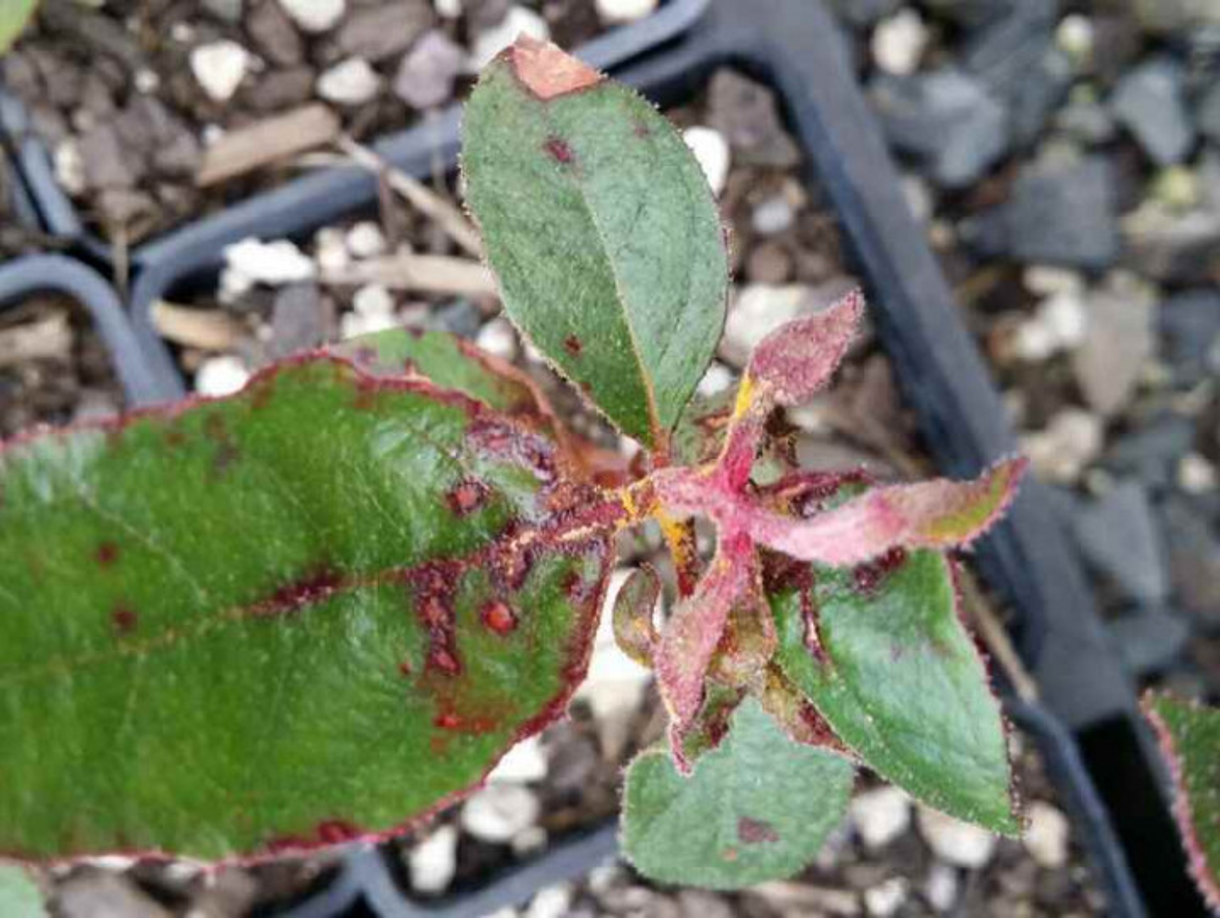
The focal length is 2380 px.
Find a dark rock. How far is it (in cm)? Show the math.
Location: (1053, 217)
Endpoints: (963, 237), (1114, 202)
Size in pixels = √((1114 − 963)² + (237 − 202)²) = 155 px
Real size ≈ 1.7 cm
Depth = focal length × real size / size in pixels = 2380 × 1.7 / 155 = 26.1 cm
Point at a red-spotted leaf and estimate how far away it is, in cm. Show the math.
Location: (595, 234)
Endpoints: (514, 44), (676, 420)
Size in pixels = √((676 − 514)² + (420 − 44)²) = 409 px
Real size ≈ 2.7 cm
Depth = focal length × real size / size in pixels = 2380 × 2.7 / 409 = 15.7 cm
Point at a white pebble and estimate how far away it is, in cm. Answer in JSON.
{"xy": [270, 261], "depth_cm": 20.5}
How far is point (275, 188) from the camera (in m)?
0.210
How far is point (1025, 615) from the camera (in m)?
0.214
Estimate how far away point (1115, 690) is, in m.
0.228
